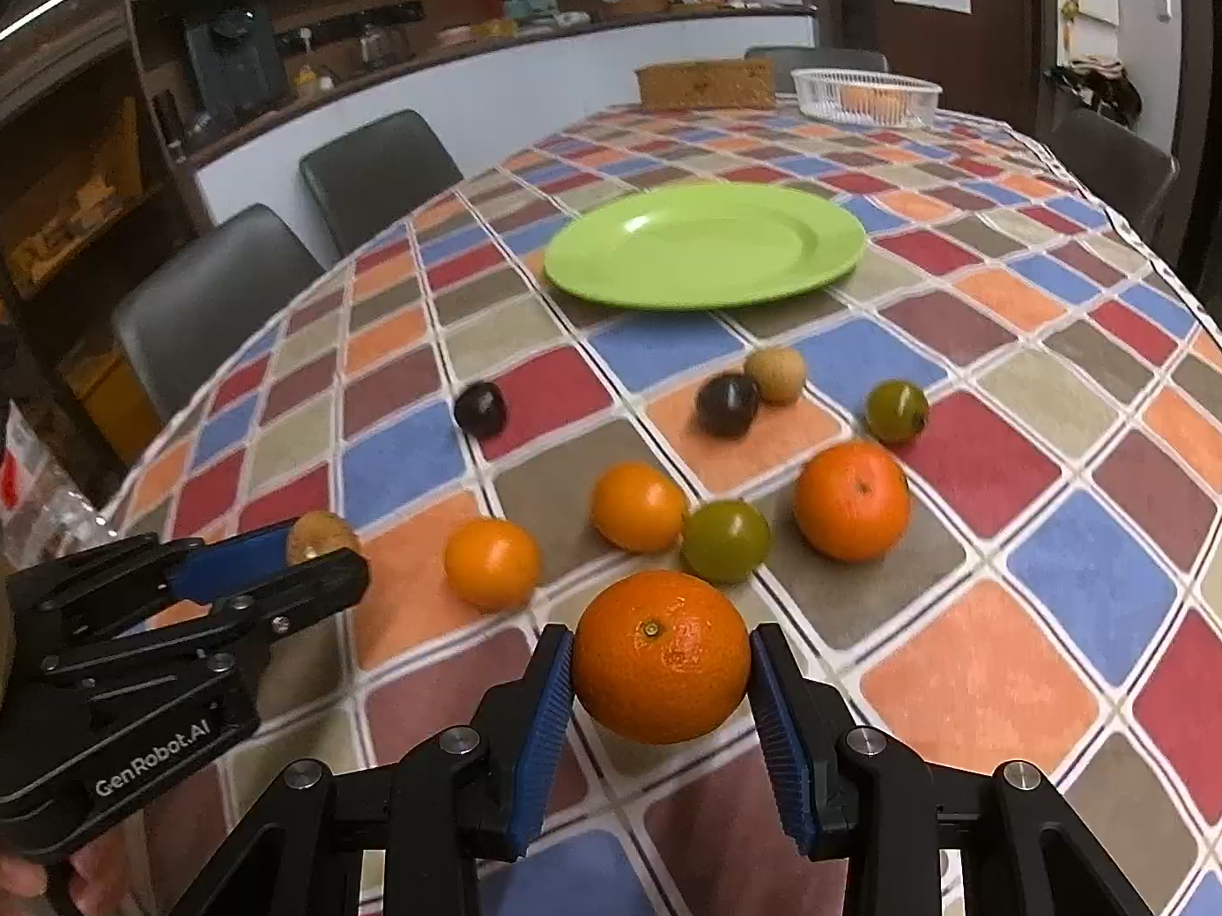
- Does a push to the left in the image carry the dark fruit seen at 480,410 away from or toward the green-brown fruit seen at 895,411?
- Away from
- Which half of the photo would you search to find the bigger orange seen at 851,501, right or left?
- Right
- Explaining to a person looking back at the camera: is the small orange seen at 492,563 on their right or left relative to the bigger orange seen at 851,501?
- Right
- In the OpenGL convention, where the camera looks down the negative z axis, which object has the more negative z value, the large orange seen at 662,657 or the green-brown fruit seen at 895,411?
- The green-brown fruit
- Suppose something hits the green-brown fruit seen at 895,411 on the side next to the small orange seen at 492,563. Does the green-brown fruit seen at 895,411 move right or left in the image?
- Right
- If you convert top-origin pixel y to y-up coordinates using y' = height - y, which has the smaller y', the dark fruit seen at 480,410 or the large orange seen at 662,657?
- The large orange
